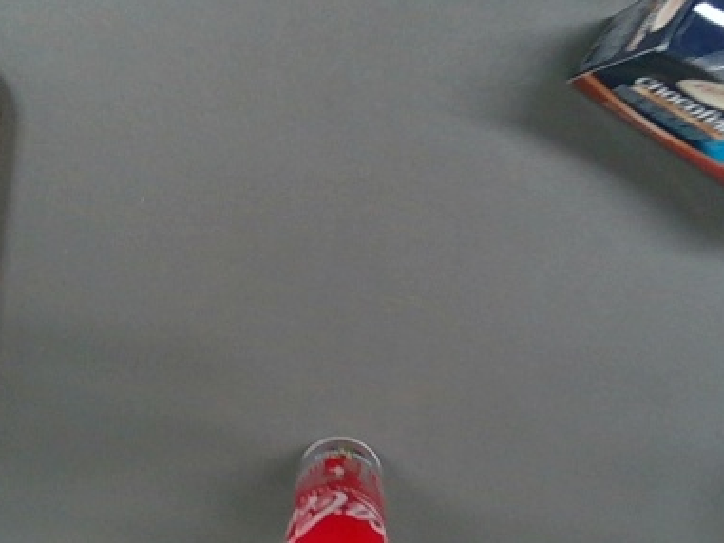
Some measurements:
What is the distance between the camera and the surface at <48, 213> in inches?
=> It's roughly 16.9in from the lens.
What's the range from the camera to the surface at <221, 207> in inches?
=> Somewhere near 17.0in.
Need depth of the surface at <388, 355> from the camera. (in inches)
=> The depth is 17.6in.
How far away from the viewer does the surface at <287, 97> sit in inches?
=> Somewhere near 16.8in.
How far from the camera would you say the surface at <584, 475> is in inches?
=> I'd say 18.1in.
